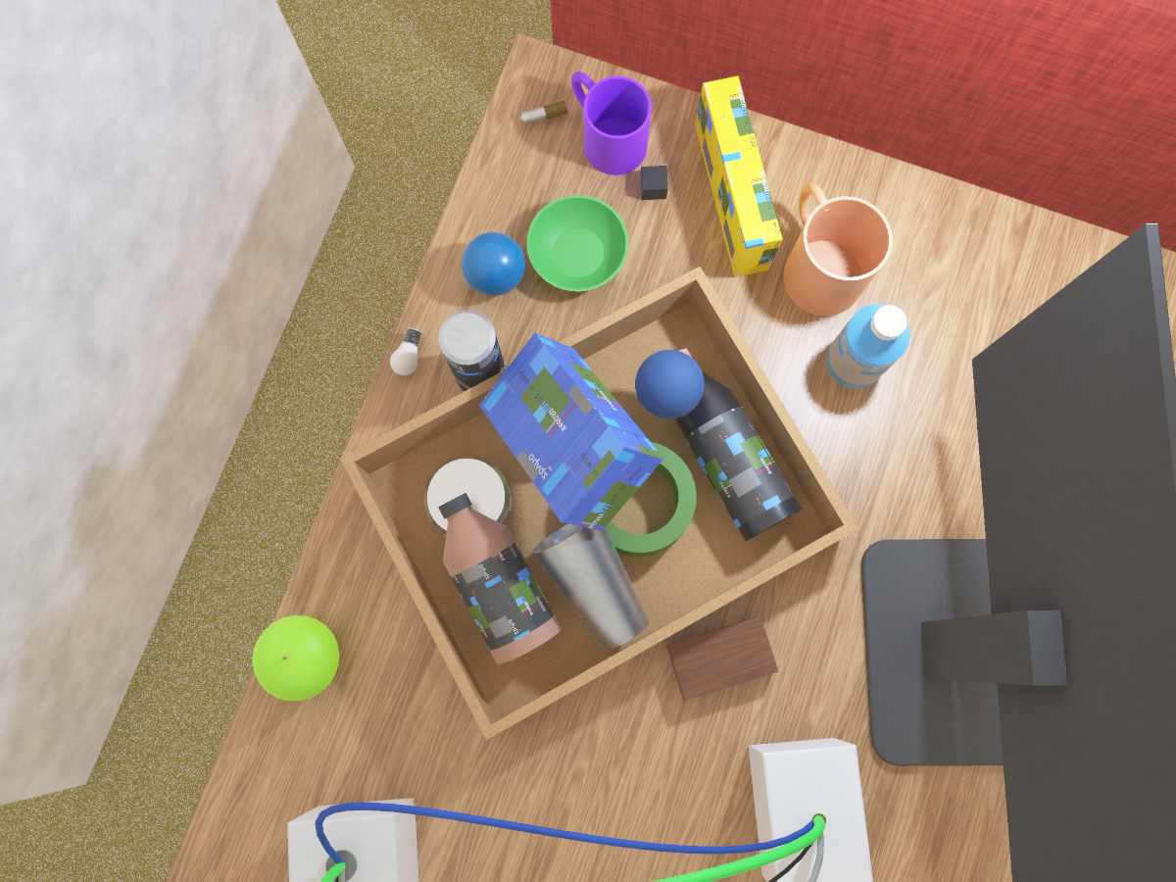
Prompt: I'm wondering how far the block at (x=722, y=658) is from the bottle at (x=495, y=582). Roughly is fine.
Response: roughly 236 mm

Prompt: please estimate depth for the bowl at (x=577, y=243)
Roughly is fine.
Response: roughly 1176 mm

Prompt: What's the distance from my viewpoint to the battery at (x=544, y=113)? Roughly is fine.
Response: roughly 1195 mm

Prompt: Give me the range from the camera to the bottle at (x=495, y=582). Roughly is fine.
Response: roughly 1018 mm

